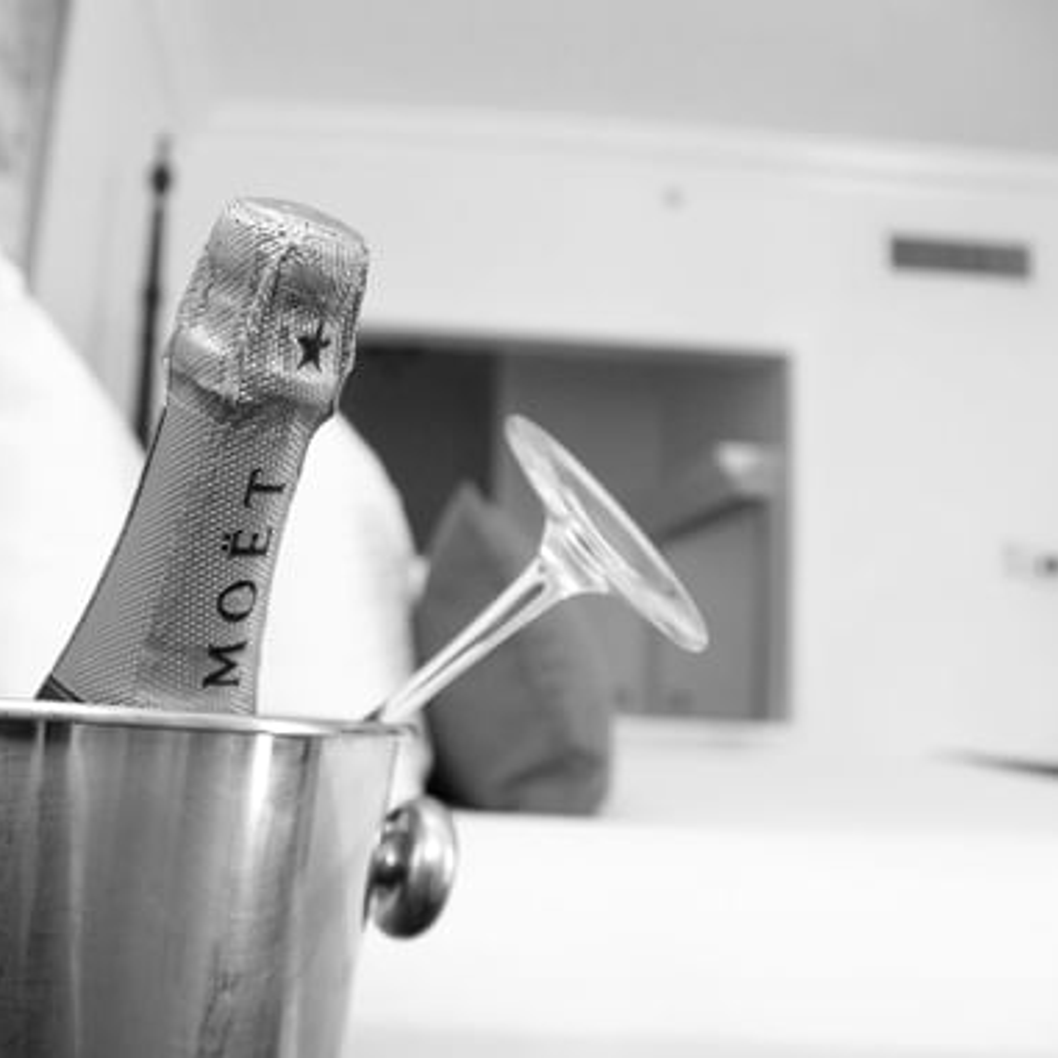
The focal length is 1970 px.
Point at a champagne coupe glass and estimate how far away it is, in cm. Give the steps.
Location: (562, 570)
Edges: (370, 717), (628, 517)
Apparent size = sqrt((628 - 370)^2 + (717 - 517)^2) = 326 px
Real size ≈ 9.1 cm
Distance from the camera = focal length * real size / apparent size = 1970 * 9.1 / 326 = 55.0 cm
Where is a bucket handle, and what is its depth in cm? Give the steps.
Location: (412, 867)
Edges: (395, 937), (429, 798)
Apparent size = sqrt((429 - 395)^2 + (937 - 798)^2) = 143 px
Real size ≈ 3.9 cm
Distance from the camera = focal length * real size / apparent size = 1970 * 3.9 / 143 = 53.7 cm
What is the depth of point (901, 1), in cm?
320.9
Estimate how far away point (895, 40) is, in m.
3.391
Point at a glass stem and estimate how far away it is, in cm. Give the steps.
Location: (476, 640)
Edges: (381, 720), (548, 576)
Apparent size = sqrt((548 - 381)^2 + (720 - 576)^2) = 221 px
Real size ≈ 6.2 cm
Distance from the camera = focal length * real size / apparent size = 1970 * 6.2 / 221 = 55.3 cm
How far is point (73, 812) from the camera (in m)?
0.455
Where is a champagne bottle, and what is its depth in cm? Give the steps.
Location: (220, 467)
Edges: (143, 701), (304, 206)
Apparent size = sqrt((304 - 143)^2 + (701 - 206)^2) = 521 px
Real size ≈ 12.4 cm
Distance from the camera = focal length * real size / apparent size = 1970 * 12.4 / 521 = 46.9 cm
